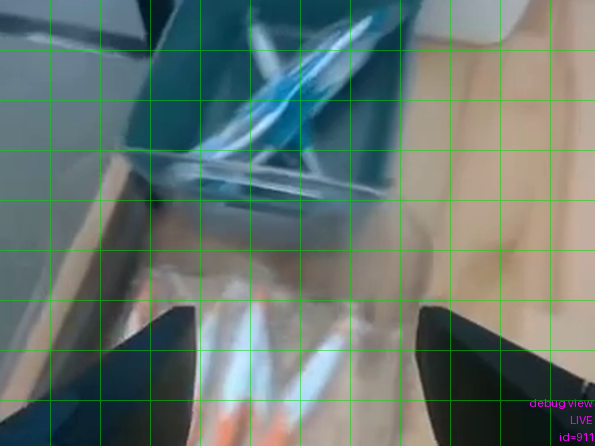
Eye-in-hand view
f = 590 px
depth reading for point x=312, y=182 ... 26.2 cm
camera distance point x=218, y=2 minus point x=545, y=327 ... 5.5 cm
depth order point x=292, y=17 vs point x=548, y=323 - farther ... point x=292, y=17
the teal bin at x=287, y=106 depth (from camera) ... 35.9 cm
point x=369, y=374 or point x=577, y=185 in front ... point x=369, y=374
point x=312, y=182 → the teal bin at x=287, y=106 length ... 11.1 cm
